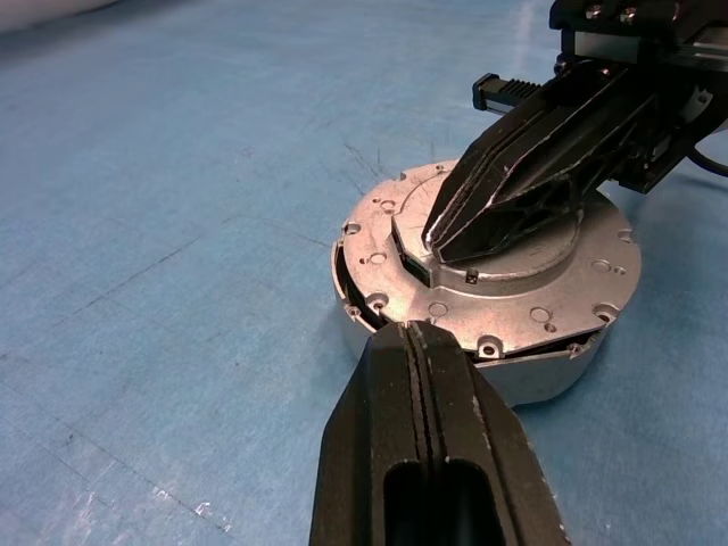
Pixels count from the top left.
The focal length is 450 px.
Out of the spot at pixel (190, 358) and the spot at pixel (269, 250), which one is the farther away? The spot at pixel (269, 250)
Out of the spot at pixel (175, 308) and the spot at pixel (259, 140), which one is the farther away? The spot at pixel (259, 140)
Tell me the distance from the viewpoint to the spot at pixel (640, 389). Roughly is fine. 146mm
Along the viewing direction, how far away is the spot at pixel (304, 398)? Roughly is fine. 152mm
Give me the range from the camera to the spot at pixel (660, 480). Roughly is fine. 127mm
